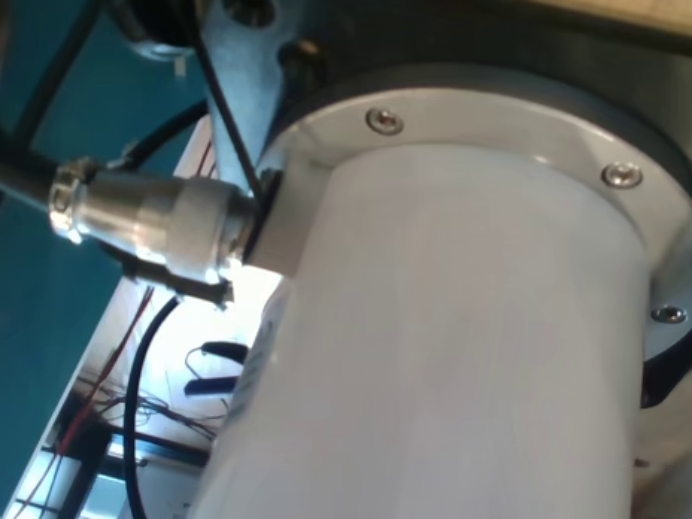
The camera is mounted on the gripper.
Determine whether the metal connector at pixel (146, 216) is located at a distance greater than 30 centimeters from the camera. No
Of pixel (328, 367) and pixel (676, 309), which is a longer way from the camera? Pixel (676, 309)
Need to know the nearer one: pixel (196, 188) or pixel (551, 63). Pixel (551, 63)
Along the viewing direction, how far away is pixel (249, 23)? Roughly 21.0 centimeters
Give me the direct distance from the metal connector at pixel (146, 216) to pixel (328, 367). Roughly 7.1 centimeters
What's the depth of pixel (594, 155) in this frame? Roughly 20.0 centimeters
Quick sanity check: pixel (354, 121) more than 27 centimeters out from the camera? No
